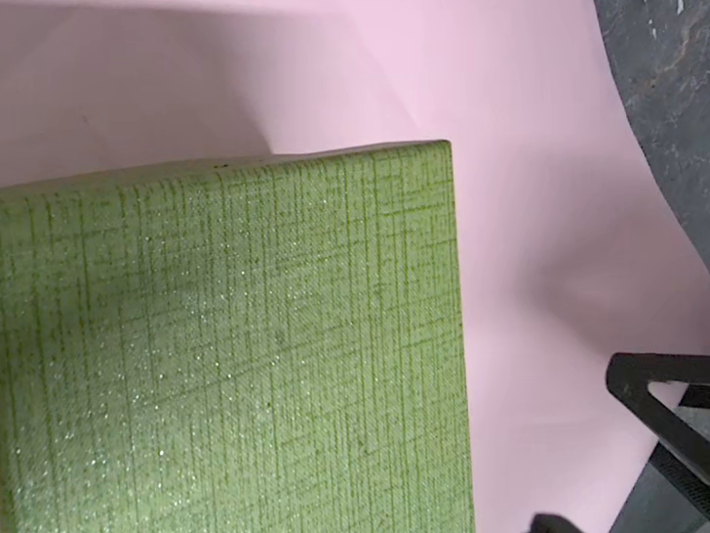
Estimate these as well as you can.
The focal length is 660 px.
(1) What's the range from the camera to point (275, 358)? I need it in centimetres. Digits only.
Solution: 15.1
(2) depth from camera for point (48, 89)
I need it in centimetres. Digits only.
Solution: 17.5
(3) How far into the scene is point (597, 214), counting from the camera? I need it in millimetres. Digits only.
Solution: 406
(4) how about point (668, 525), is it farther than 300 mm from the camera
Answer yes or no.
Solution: Yes.
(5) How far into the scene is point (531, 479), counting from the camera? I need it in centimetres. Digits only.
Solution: 37.9
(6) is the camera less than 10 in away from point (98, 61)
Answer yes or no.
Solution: Yes.
